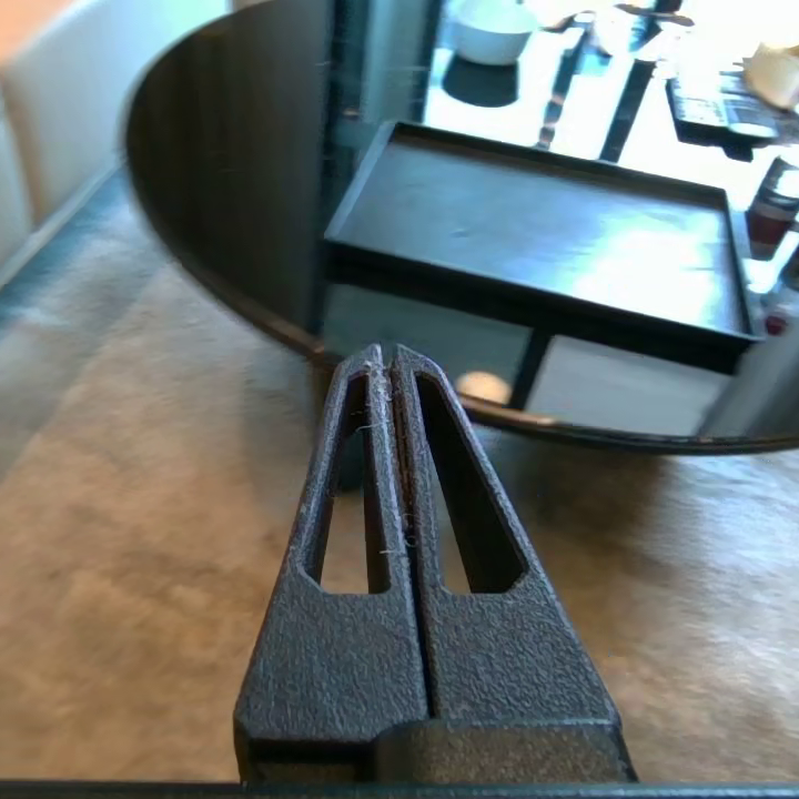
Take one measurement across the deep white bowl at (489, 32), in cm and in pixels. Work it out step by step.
Physical span ≈ 9.3 cm
Endpoints: (456, 32), (532, 32)
Span in pixels = 532 − 456 = 76 px
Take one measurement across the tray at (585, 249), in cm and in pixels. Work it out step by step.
Physical span ≈ 35.7 cm
Endpoints: (345, 195), (745, 286)
Span in pixels = √((745 − 345)² + (286 − 195)²) = 410 px
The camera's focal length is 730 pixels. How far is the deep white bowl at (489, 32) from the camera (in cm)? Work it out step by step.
Depth = focal length × physical span ÷ span in pixels = 730 × 9.3 ÷ 76 = 89.3 cm
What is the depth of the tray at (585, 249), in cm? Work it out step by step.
Depth = focal length × physical span ÷ span in pixels = 730 × 35.7 ÷ 410 = 63.6 cm
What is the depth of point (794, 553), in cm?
95.4
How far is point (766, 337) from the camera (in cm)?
58.0
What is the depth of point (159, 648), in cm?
81.7
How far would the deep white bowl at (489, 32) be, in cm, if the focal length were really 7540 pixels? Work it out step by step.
Depth = focal length × physical span ÷ span in pixels = 7540 × 9.3 ÷ 76 = 922.7 cm
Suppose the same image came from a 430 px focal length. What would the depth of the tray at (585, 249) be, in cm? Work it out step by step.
Depth = focal length × physical span ÷ span in pixels = 430 × 35.7 ÷ 410 = 37.4 cm
